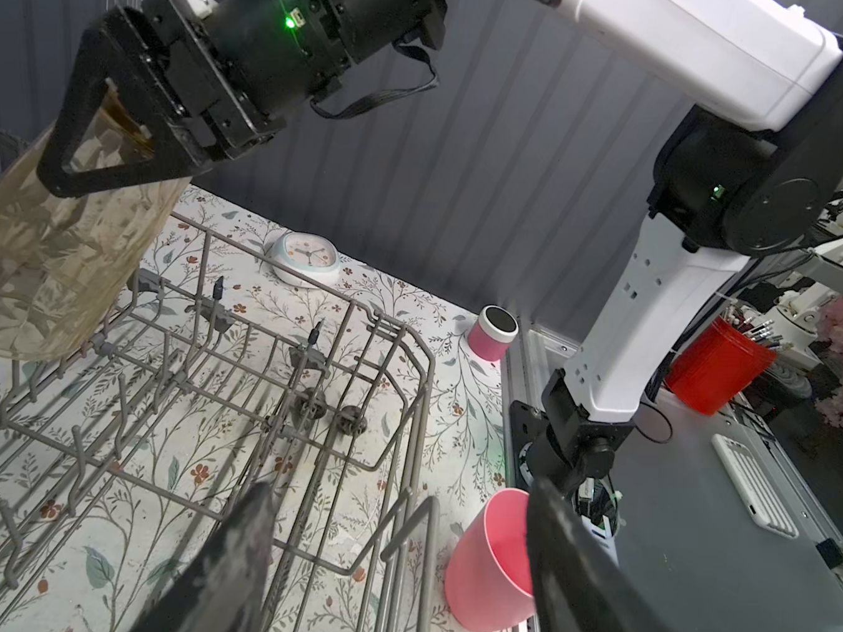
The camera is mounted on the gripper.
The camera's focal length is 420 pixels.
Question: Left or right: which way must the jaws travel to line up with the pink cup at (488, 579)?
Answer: Right

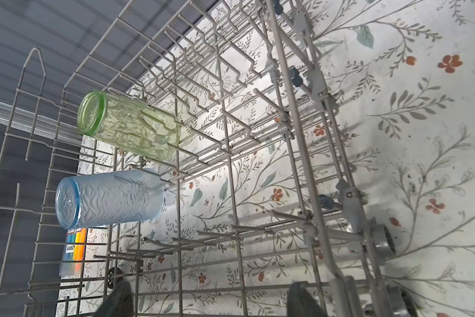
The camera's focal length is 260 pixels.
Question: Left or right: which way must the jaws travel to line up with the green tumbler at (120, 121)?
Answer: Left

